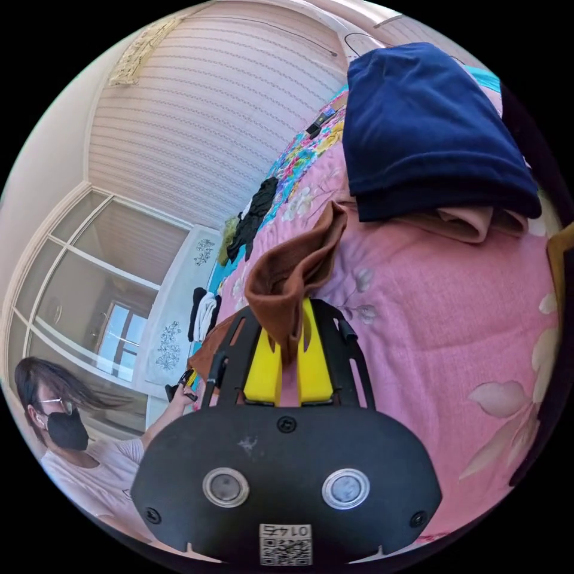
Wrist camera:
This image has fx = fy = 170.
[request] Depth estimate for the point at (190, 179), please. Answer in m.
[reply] 1.305 m, roughly.
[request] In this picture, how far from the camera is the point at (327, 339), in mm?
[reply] Roughly 81 mm from the viewpoint.
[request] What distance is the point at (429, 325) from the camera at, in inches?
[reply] Its depth is about 4.3 in.
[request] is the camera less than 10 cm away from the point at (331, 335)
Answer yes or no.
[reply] Yes.
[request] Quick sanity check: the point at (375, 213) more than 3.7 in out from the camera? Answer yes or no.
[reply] Yes.
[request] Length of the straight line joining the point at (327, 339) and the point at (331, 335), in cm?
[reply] Around 0.3 cm.
